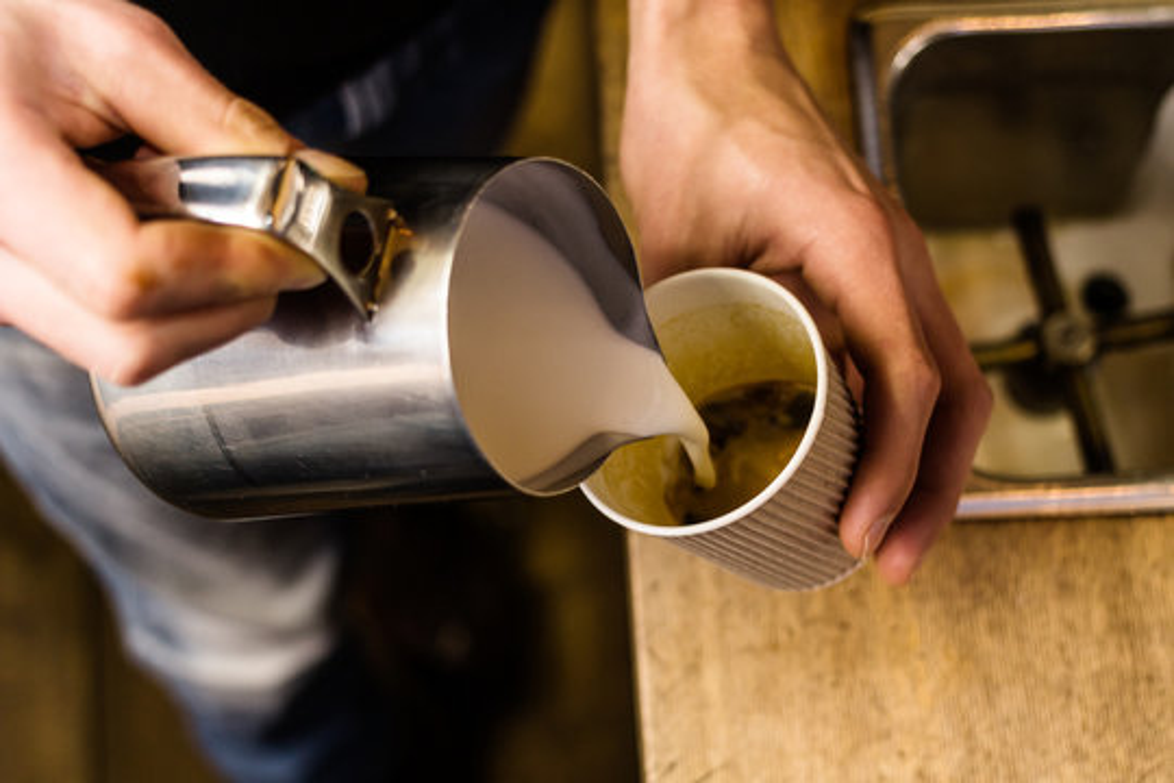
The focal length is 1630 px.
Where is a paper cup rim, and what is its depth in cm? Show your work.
Pixel: (805, 436)
Endpoints: (696, 533), (781, 283)
Size in pixels = √((781 - 696)² + (533 - 283)²) = 264 px
Physical size ≈ 7.3 cm
Distance from the camera = focal length × physical size / size in pixels = 1630 × 7.3 / 264 = 45.1 cm
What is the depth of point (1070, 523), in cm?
51.7
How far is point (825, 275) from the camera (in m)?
0.473
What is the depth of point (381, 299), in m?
0.366
